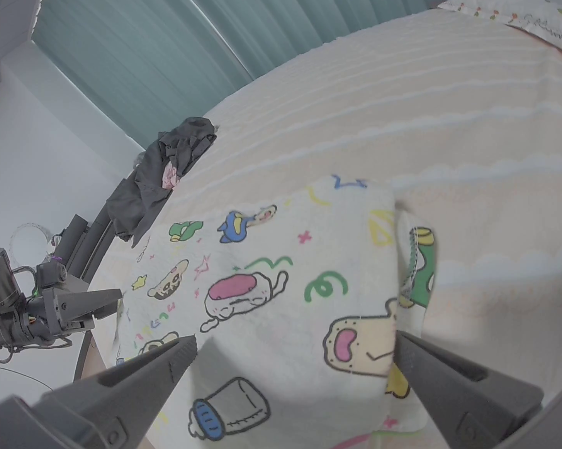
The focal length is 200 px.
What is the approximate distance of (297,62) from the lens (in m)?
0.76

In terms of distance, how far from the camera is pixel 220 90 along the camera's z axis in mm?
1440

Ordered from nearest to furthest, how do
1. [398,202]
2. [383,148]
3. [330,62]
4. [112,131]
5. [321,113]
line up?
[398,202]
[383,148]
[321,113]
[330,62]
[112,131]

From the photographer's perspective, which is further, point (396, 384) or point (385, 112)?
point (385, 112)

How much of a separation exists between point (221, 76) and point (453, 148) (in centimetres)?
173.4

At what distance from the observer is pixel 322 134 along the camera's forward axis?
9.56 inches

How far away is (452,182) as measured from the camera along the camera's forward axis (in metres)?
0.12

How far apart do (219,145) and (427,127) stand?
47.0cm

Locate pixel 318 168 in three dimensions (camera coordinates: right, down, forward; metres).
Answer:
(0.039, -0.059, 0.205)

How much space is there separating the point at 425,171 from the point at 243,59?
1620 millimetres

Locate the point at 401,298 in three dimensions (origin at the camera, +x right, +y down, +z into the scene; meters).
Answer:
(0.065, 0.039, 0.092)

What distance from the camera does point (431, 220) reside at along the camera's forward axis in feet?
0.36

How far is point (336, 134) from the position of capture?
22.7cm

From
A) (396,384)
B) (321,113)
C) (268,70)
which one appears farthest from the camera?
(268,70)

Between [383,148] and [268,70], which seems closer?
[383,148]

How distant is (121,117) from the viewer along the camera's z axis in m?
1.74

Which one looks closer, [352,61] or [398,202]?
[398,202]

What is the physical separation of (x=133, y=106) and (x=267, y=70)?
146.6 centimetres

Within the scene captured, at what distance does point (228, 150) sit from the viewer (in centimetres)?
42.3

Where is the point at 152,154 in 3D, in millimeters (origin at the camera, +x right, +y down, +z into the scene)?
(-395, -222, 541)

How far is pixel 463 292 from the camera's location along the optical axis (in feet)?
0.26

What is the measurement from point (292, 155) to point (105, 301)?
274 mm
